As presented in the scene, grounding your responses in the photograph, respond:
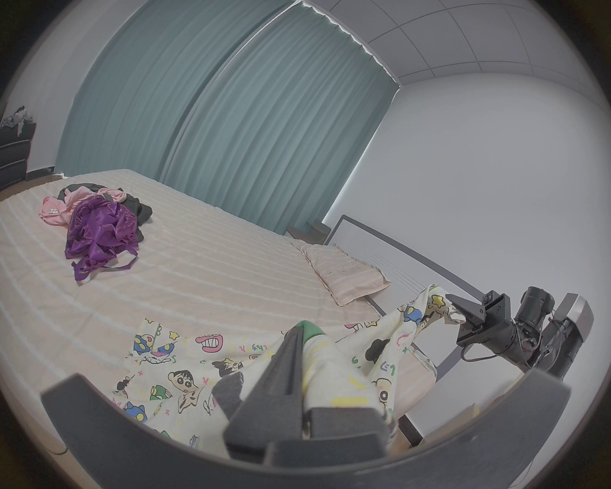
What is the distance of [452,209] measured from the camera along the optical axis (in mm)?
779

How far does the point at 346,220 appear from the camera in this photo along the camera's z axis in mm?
1574

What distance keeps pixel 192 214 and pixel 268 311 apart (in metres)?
0.746

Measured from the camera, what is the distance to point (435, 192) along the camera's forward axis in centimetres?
90.1

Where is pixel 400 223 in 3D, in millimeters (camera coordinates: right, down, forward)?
(688, -154, 1074)

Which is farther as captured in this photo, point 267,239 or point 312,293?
point 267,239

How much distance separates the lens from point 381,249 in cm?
113.1

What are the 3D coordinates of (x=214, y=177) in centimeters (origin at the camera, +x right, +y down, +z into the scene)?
(-81.8, -61.7, 132.4)

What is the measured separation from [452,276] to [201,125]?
2086mm

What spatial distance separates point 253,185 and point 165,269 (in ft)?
4.197

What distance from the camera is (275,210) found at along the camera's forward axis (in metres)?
1.679

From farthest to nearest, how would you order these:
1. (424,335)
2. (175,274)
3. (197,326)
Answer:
(424,335), (175,274), (197,326)

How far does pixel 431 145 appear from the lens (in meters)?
1.002

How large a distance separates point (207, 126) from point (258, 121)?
457 mm

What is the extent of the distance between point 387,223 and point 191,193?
1.712 metres

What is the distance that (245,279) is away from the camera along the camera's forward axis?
1.939 ft

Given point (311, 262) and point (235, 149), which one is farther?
point (235, 149)

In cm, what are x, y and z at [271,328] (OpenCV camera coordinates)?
(-9.4, 24.0, 43.9)

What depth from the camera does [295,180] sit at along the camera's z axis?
161.4 centimetres

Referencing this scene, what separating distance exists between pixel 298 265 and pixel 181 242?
64.1 centimetres

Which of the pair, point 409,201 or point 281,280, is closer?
point 281,280

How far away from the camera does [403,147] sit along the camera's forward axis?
1.253 m

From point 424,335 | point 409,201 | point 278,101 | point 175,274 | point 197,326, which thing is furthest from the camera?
point 278,101
